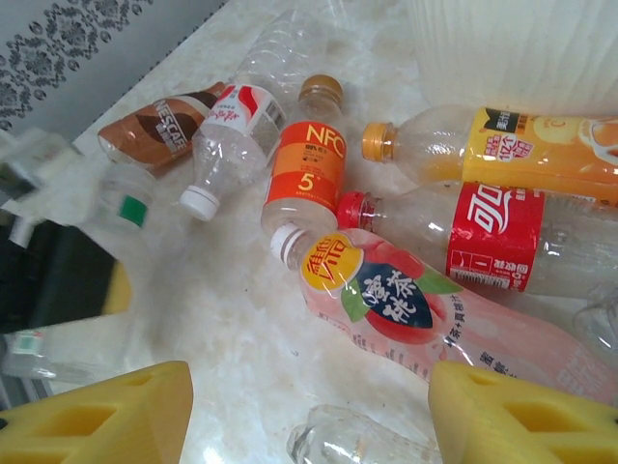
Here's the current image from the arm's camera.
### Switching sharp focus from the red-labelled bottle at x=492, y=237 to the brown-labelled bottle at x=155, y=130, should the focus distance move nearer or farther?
farther

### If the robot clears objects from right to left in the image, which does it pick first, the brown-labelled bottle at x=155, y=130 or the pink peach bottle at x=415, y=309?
the pink peach bottle

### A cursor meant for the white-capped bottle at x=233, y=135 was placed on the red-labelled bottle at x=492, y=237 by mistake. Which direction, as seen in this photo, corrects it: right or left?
left

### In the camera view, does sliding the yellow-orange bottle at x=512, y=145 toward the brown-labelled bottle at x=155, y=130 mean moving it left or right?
left

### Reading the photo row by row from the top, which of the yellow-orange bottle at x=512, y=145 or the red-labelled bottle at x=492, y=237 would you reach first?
the yellow-orange bottle

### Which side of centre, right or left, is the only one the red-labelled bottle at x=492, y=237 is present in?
right

